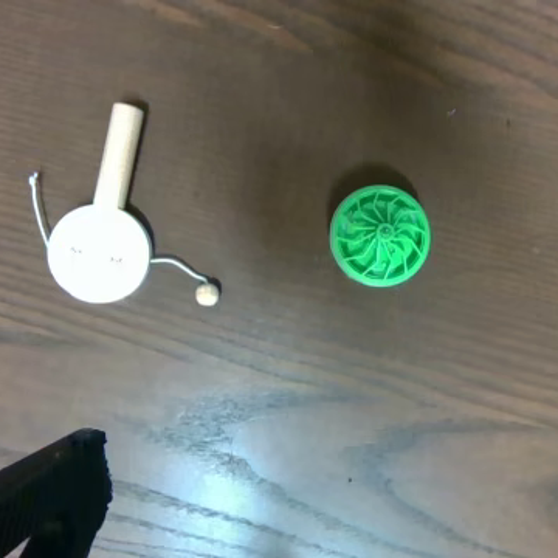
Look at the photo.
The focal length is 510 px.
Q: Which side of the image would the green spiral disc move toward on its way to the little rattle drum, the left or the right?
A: Left.
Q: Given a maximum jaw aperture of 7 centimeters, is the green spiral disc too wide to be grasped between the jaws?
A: No.
